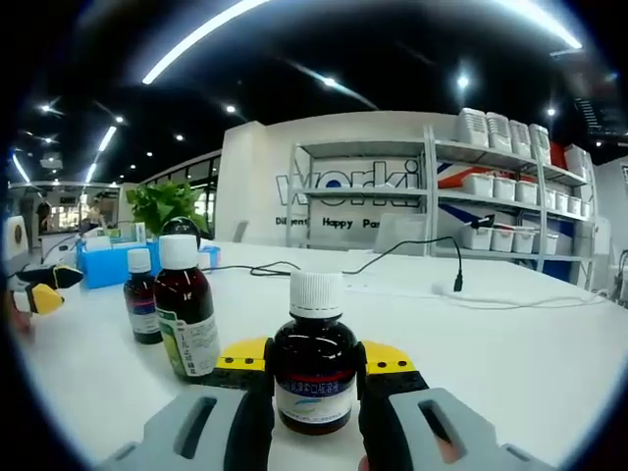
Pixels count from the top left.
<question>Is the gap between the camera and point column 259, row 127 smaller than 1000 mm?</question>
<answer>nope</answer>
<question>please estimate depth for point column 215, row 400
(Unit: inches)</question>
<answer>Estimated at 1.8 in.</answer>
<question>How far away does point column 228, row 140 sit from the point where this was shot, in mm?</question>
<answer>Looks like 3119 mm.</answer>
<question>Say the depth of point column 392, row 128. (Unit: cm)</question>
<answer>About 235.8 cm from the camera.</answer>
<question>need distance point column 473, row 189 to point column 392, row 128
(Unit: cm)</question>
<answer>approx 134.7 cm</answer>
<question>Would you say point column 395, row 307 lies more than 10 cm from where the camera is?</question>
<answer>yep</answer>
